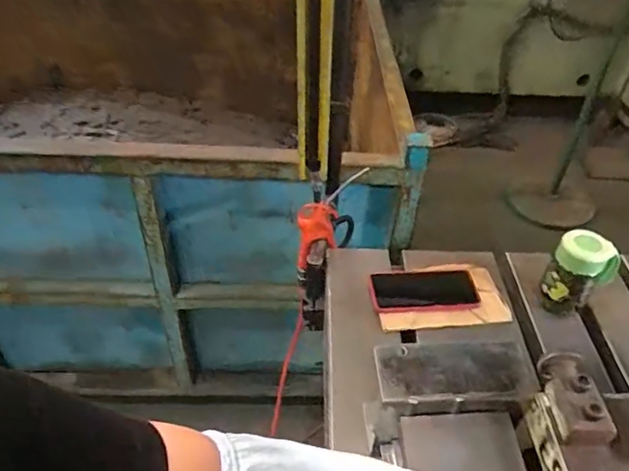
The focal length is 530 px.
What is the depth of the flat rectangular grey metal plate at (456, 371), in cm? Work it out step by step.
Opposite edges: (377, 372), (532, 371)
Real size across the line of sight ≈ 17.1 cm
Size in pixels = sqrt((532 - 377)^2 + (372 - 371)^2) = 155 px
Depth = focal length * real size / size in pixels = 530 * 17.1 / 155 = 58.5 cm
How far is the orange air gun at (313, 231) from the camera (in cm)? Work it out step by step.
Opposite edges: (303, 205), (303, 271)
Real size across the line of sight ≈ 11.4 cm
Size in pixels = 271 - 205 = 66 px
Depth = focal length * real size / size in pixels = 530 * 11.4 / 66 = 91.5 cm
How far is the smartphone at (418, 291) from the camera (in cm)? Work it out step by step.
Opposite edges: (371, 293), (476, 289)
Real size across the line of sight ≈ 16.3 cm
Size in pixels = sqrt((476 - 371)^2 + (293 - 289)^2) = 105 px
Depth = focal length * real size / size in pixels = 530 * 16.3 / 105 = 82.3 cm
